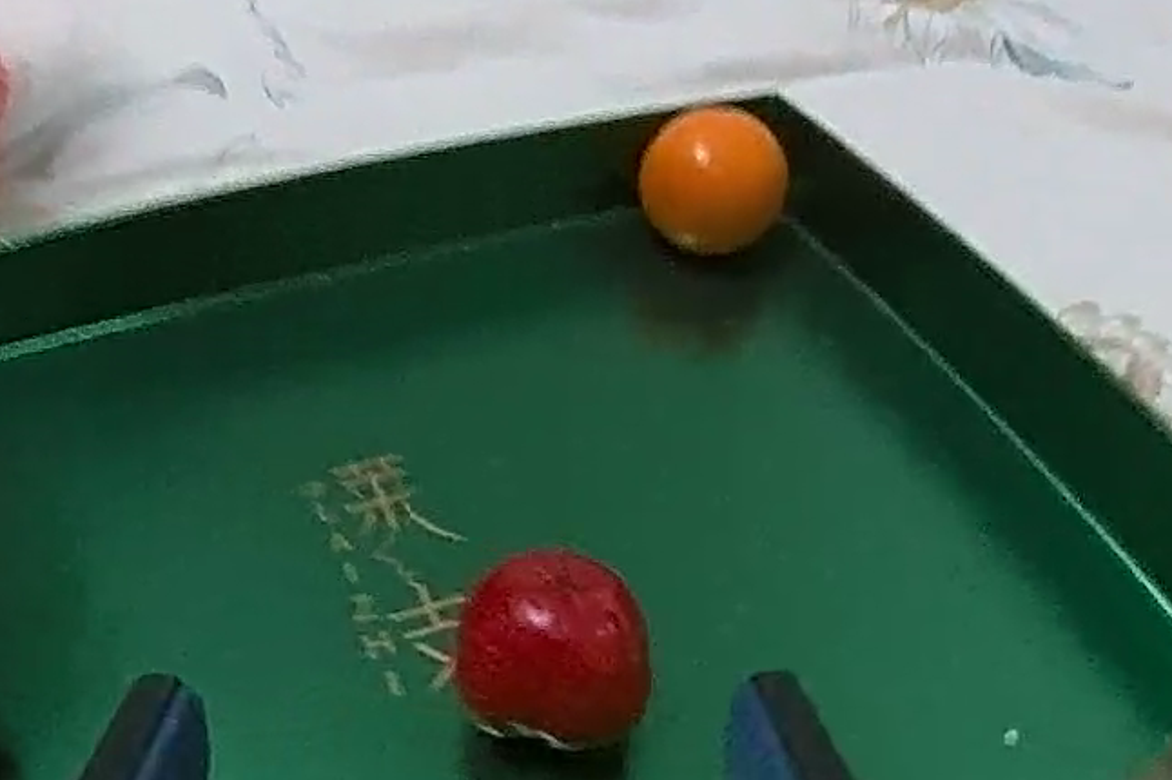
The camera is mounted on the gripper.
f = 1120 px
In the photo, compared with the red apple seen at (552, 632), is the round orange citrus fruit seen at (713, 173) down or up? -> up
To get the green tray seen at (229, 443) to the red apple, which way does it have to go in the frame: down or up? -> down
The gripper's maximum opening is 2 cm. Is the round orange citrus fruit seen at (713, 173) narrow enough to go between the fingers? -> no
